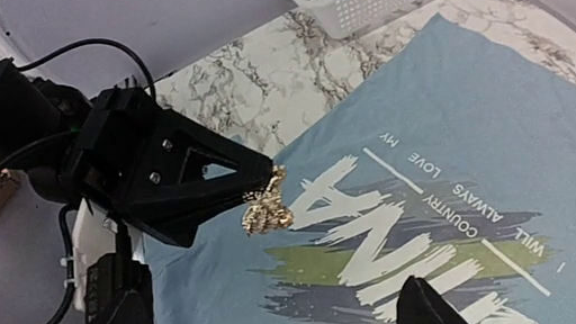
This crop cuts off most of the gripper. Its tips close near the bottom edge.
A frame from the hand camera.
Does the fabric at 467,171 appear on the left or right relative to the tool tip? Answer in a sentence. The fabric at 467,171 lies to the gripper's right.
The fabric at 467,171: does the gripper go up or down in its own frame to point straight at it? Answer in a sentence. In the tool frame, the vertical direction toward the fabric at 467,171 is down.
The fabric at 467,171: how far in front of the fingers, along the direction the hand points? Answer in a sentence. The along-axis distance from the fingertips to the fabric at 467,171 works out to 272 millimeters.
